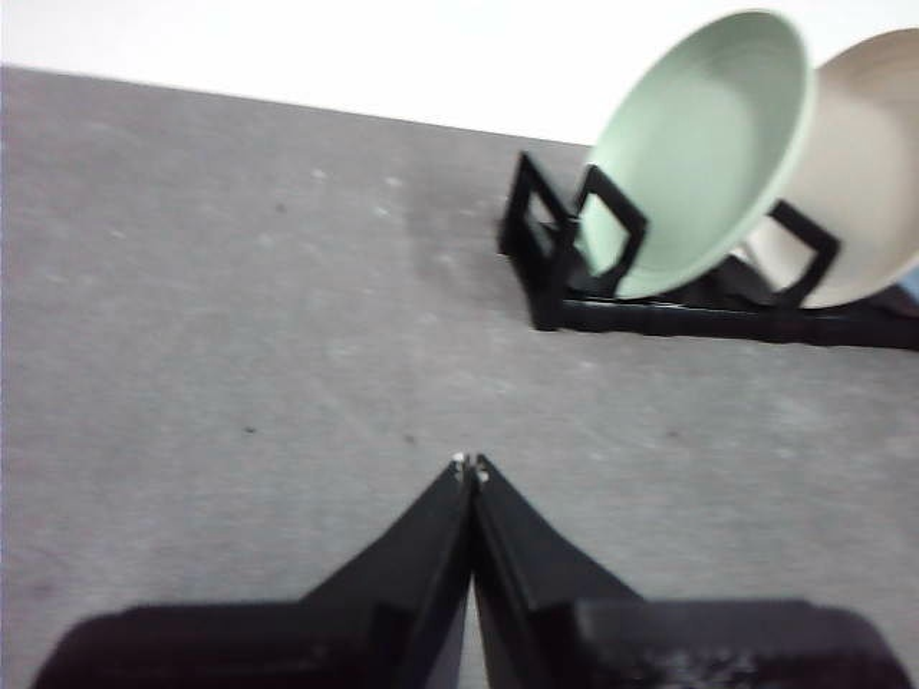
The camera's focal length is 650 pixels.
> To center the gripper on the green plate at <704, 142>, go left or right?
right
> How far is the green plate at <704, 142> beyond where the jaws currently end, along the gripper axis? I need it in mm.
349
